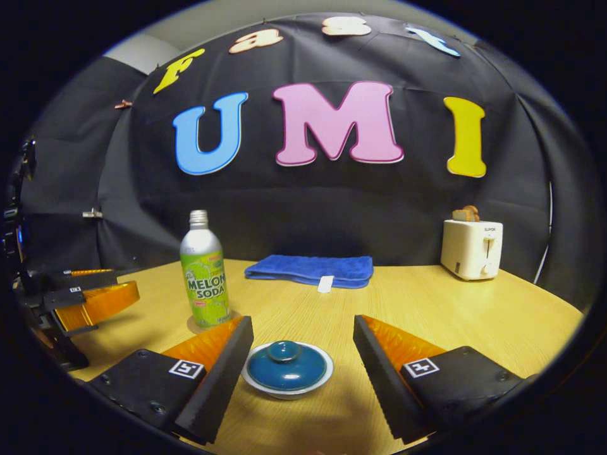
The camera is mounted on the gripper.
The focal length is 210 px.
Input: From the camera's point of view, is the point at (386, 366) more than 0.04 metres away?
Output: Yes.
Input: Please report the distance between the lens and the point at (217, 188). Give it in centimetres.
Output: 65.7 centimetres.
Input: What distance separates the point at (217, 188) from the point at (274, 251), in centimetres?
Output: 32.5 centimetres.
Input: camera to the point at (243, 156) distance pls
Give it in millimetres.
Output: 604 millimetres.
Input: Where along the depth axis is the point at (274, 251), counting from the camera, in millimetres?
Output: 706 millimetres.
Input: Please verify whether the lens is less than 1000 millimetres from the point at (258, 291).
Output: Yes.
